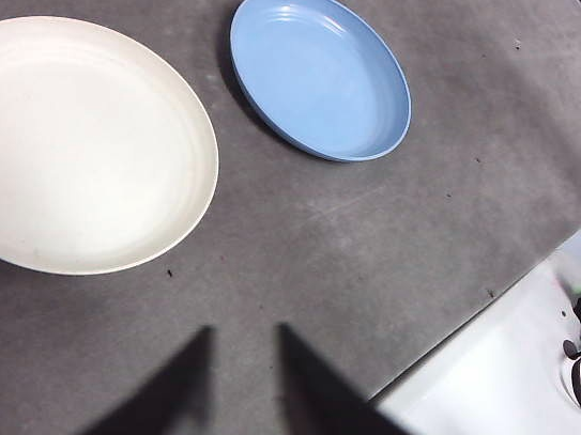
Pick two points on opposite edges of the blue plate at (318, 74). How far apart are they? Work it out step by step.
Actual size ≈ 20.0 cm
Edge pixels: (244, 0), (393, 149)
Size in pixels = √((393 − 244)² + (149 − 0)²) = 211 px
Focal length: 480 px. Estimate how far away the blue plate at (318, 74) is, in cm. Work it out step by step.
Distance = focal length × actual size ÷ size in pixels = 480 × 20.0 ÷ 211 = 45.5 cm
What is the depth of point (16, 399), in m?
0.280
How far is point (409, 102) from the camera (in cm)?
50.5
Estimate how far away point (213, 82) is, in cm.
43.7
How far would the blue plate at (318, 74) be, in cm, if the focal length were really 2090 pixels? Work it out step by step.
Distance = focal length × actual size ÷ size in pixels = 2090 × 20.0 ÷ 211 = 198.1 cm
